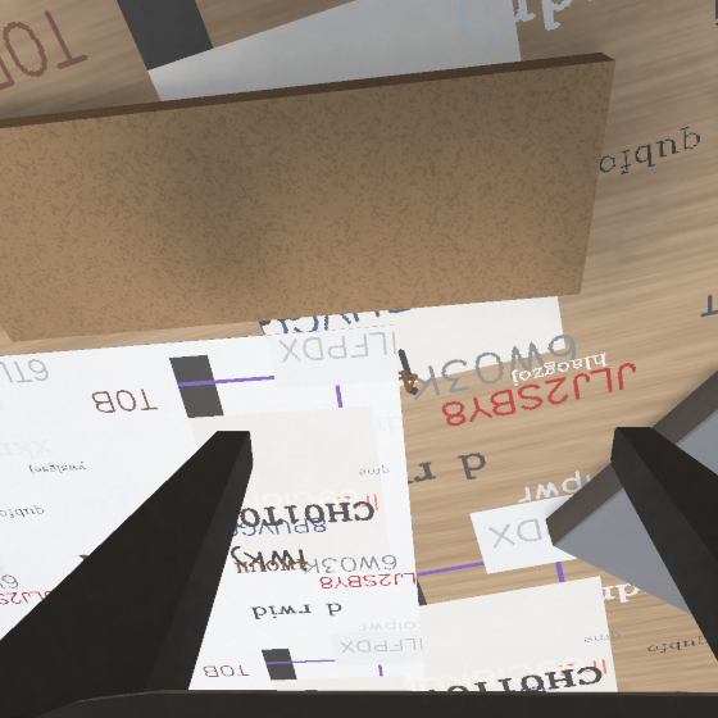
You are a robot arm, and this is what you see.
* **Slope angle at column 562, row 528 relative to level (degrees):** 89
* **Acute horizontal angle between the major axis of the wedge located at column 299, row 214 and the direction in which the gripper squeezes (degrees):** 4
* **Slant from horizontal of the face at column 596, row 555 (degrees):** 0
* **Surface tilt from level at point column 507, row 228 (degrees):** 10
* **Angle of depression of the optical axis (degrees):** 56
